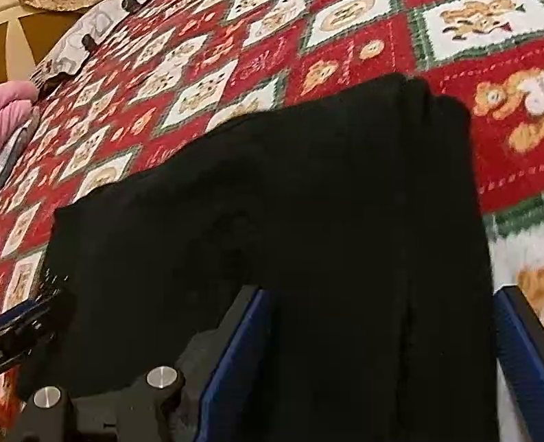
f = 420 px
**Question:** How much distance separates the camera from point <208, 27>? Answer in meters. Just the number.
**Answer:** 0.557

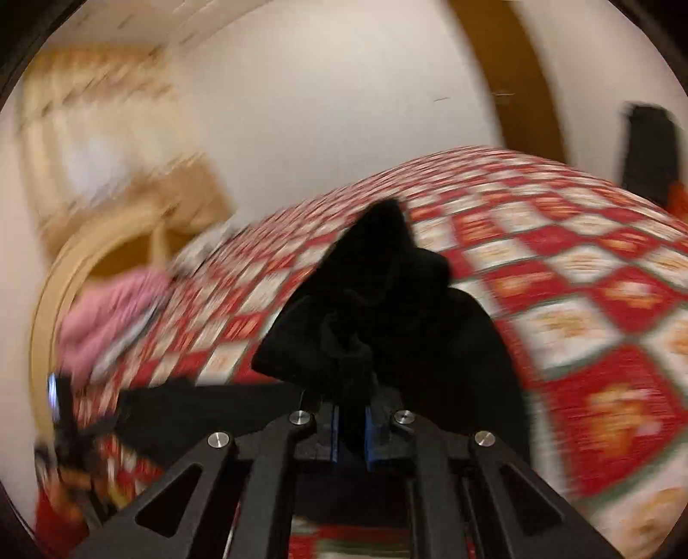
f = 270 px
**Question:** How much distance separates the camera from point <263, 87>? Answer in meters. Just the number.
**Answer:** 1.601

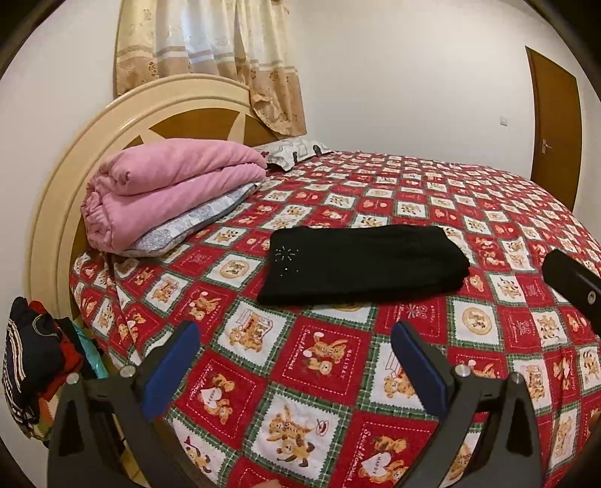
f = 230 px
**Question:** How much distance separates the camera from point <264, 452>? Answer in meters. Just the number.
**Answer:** 0.158

